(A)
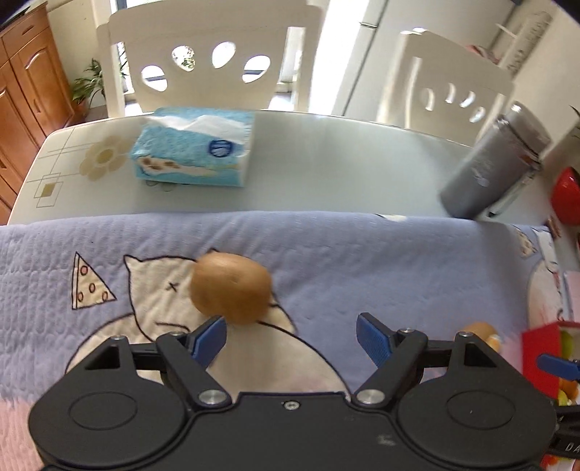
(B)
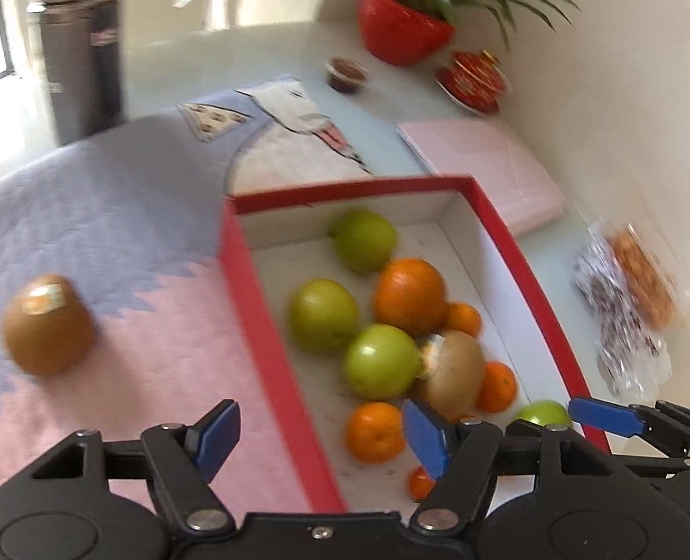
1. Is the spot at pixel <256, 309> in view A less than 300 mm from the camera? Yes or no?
yes
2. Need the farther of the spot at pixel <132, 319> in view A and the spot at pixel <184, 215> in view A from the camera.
spot at pixel <184, 215> in view A
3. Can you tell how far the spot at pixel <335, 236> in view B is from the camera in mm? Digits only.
301
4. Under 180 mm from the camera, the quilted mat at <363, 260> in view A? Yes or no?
no
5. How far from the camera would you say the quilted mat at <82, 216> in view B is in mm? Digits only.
253
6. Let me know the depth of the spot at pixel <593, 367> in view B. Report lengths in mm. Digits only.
410
